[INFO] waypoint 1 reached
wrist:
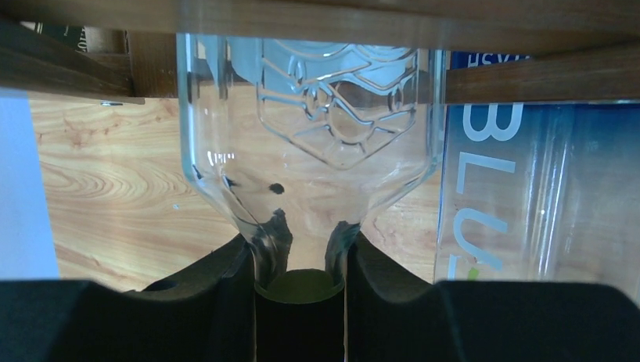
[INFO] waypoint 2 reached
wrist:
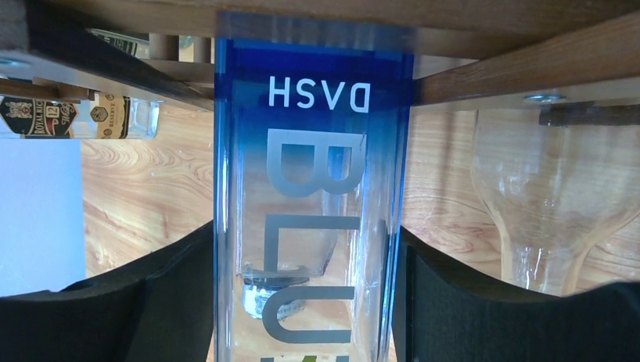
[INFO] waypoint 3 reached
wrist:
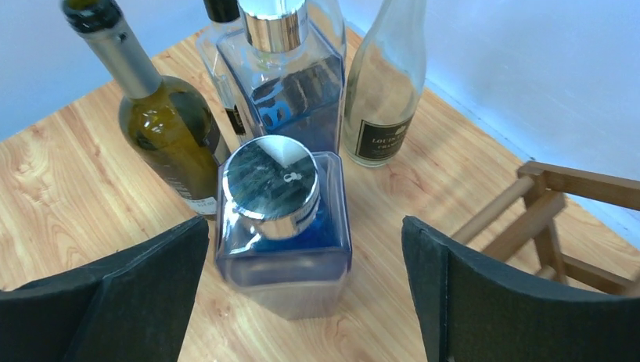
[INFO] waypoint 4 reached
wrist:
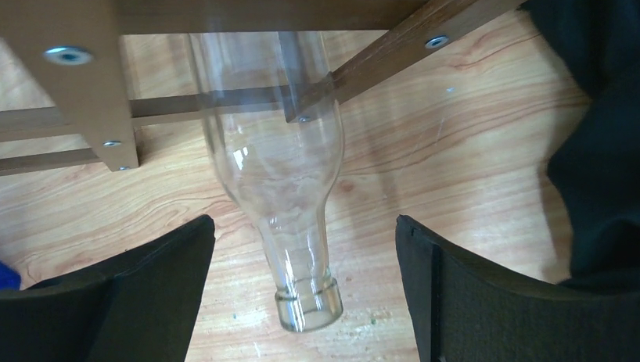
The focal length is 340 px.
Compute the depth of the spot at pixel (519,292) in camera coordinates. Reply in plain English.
The depth of the spot at pixel (519,292) is 66 millimetres.
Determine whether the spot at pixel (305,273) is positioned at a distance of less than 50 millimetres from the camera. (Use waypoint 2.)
no
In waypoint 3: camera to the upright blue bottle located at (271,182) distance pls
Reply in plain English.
The upright blue bottle located at (271,182) has a depth from the camera of 127 millimetres.
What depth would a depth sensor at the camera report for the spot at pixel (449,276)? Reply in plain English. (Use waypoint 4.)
Measured from the camera, the spot at pixel (449,276) is 89 millimetres away.
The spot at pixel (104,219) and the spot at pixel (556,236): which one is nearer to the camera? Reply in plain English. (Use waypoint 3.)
Weighing the spot at pixel (104,219) against the spot at pixel (556,236) for camera distance, the nearer is the spot at pixel (556,236).
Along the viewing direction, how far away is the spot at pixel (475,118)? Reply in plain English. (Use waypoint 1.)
The depth of the spot at pixel (475,118) is 213 millimetres.
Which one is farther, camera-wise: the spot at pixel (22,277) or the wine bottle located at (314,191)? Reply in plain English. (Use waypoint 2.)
Of the two, the spot at pixel (22,277) and the wine bottle located at (314,191), the farther is the spot at pixel (22,277).
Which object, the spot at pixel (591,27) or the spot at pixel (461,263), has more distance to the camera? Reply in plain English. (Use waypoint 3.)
Depth comparison of the spot at pixel (591,27) and the spot at pixel (461,263): the farther is the spot at pixel (591,27).
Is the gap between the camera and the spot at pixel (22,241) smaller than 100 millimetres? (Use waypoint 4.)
no
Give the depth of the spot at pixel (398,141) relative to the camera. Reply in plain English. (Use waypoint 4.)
The distance between the lens and the spot at pixel (398,141) is 201 millimetres.
